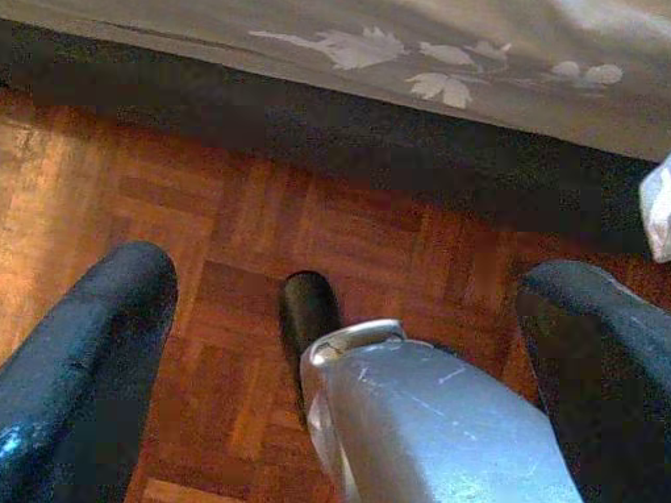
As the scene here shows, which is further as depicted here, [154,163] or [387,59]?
[154,163]

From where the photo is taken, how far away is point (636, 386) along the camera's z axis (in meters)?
0.07

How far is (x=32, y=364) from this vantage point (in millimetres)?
61

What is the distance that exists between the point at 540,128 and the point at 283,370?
41.8 centimetres

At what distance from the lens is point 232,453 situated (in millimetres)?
654

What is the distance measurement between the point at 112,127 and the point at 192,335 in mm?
273

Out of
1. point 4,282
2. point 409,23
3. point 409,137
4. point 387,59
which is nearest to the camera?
point 409,23

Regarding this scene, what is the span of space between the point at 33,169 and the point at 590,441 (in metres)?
0.69

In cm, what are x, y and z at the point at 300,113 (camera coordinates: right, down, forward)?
(-2.9, -11.1, 42.5)

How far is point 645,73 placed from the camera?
0.967 ft

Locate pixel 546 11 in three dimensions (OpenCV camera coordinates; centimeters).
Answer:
(10.8, -12.3, 27.5)

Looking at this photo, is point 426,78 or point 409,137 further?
point 409,137

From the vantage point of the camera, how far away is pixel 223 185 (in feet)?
2.12

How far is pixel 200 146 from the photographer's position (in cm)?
64.2

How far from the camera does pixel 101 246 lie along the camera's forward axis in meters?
0.64

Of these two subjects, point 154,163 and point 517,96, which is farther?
point 154,163

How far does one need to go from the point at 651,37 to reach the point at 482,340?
46.4cm

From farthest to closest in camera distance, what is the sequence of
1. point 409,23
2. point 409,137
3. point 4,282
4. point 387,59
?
point 4,282, point 409,137, point 387,59, point 409,23

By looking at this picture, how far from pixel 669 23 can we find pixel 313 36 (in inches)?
7.60

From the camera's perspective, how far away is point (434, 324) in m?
0.68

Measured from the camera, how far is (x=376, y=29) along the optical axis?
31.4 centimetres

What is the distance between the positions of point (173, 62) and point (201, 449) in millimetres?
467

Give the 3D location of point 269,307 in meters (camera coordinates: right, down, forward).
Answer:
(-0.084, 0.069, 0.656)
